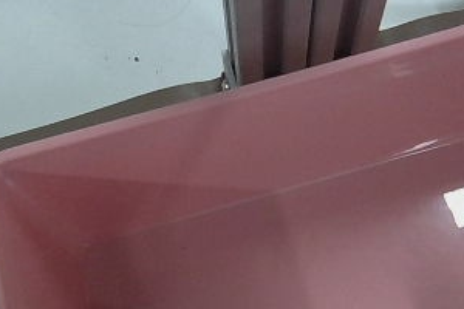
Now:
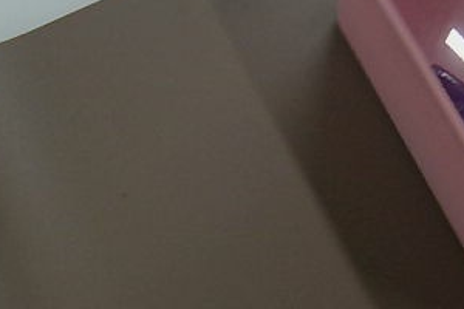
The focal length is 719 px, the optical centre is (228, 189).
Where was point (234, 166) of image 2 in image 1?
out of view
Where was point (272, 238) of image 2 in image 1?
out of view
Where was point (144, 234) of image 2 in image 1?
out of view
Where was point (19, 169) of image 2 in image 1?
out of view
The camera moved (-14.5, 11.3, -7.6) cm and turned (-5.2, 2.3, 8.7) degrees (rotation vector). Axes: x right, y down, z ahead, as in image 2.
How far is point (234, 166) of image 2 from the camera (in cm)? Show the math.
Match in image 1: out of view, so can't triangulate
Estimated depth: about 40.2 cm
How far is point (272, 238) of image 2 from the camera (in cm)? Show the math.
Match in image 1: out of view, so can't triangulate
Estimated depth: about 39.2 cm
